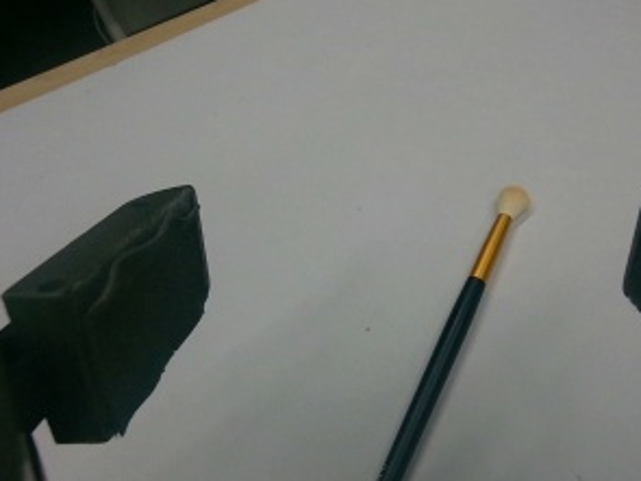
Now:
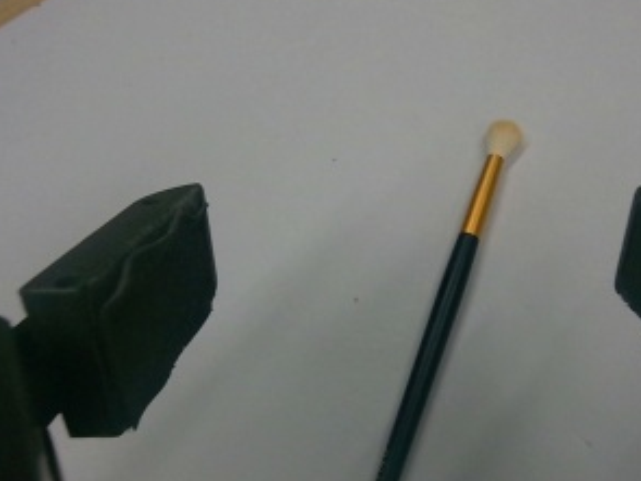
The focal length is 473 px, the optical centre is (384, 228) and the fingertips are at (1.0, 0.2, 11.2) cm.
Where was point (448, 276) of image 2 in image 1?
[455, 315]
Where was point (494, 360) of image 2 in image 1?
[494, 393]
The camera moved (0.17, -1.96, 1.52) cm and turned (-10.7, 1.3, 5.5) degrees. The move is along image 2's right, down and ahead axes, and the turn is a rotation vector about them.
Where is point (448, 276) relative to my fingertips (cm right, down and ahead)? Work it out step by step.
In image 1: (455, 315)
Lens distortion: small
Without the rotation = (455, 315) rotated by (10.7, -1.3, -5.5) degrees = (447, 219)
Disparity in y = 219 - 276 = -57 px
Pixels from centre = 219 - 228 = -9 px
Depth = (focal length * move down - pixels from centre * move ahead) / disparity = (473 * (-1.96) - (-9) * 1.52) / (-57) = (-927.08 - (-13.68)) / (-57) = -913.4 / (-57) = 16.0 cm
Right of the camera = (x - centre x) * depth / focal length = (448 - 384) * 16.0 / 473 = 2.2 cm
Down from the camera = (y - centre y) * depth / focal length = (276 - 228) * 16.0 / 473 = 1.6 cm
Offset = (right, down, depth) - fingertips = (2.2, 1.6, 16.0) - (1.0, 0.2, 11.2) = (1.2, 1.4, 4.8) cm
Between the fingers? no
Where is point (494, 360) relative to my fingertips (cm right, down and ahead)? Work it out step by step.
In image 1: (494, 393)
Lens distortion: small
Without the rotation = (494, 393) rotated by (10.7, -1.3, -5.5) degrees = (489, 288)
Disparity in y = 288 - 360 = -72 px
Pixels from centre = 288 - 228 = 60 px
Depth = (focal length * move down - pixels from centre * move ahead) / disparity = (473 * (-1.96) - 60 * 1.52) / (-72) = (-927.08 - 91.2) / (-72) = -1018.28 / (-72) = 14.1 cm
Right of the camera = (x - centre x) * depth / focal length = (494 - 384) * 14.1 / 473 = 3.3 cm
Down from the camera = (y - centre y) * depth / focal length = (360 - 228) * 14.1 / 473 = 3.9 cm
Offset = (right, down, depth) - fingertips = (3.3, 3.9, 14.1) - (1.0, 0.2, 11.2) = (2.3, 3.7, 2.9) cm
Between the fingers? no
